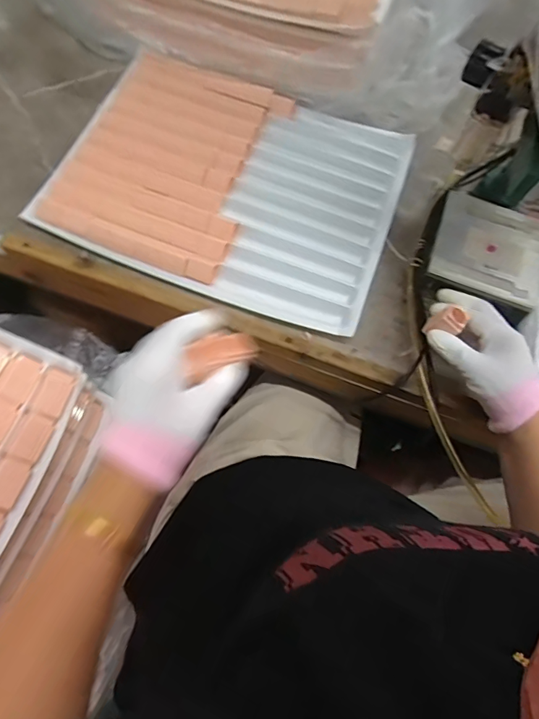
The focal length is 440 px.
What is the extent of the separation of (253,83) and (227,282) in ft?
0.946

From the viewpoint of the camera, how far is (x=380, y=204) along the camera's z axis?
557 millimetres

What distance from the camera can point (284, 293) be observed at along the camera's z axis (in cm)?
50.2

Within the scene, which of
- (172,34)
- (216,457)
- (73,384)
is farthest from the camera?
(172,34)

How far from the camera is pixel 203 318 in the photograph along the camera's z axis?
1.081ft

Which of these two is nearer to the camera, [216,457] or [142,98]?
[216,457]

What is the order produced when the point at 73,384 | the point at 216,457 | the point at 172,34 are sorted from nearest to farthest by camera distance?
the point at 73,384 < the point at 216,457 < the point at 172,34

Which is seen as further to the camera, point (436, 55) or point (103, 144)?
point (436, 55)

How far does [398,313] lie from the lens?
0.516m

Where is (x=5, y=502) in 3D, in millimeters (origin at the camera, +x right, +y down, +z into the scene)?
(-202, 110, 341)

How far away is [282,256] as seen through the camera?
1.706ft

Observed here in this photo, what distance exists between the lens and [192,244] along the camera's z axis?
0.503 meters

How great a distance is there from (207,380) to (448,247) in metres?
0.328

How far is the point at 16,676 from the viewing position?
10.30 inches

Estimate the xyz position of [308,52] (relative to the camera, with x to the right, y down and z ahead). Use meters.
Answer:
(0.047, -0.369, 0.535)

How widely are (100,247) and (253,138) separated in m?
0.236

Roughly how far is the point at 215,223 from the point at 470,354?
1.005 ft

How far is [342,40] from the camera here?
1.697ft

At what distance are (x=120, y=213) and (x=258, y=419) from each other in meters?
0.284

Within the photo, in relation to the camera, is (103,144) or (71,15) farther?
(71,15)

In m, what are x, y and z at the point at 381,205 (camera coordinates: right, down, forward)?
(0.141, -0.192, 0.557)

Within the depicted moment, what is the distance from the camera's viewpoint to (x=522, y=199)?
0.379 m

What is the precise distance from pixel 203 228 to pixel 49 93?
0.973 ft
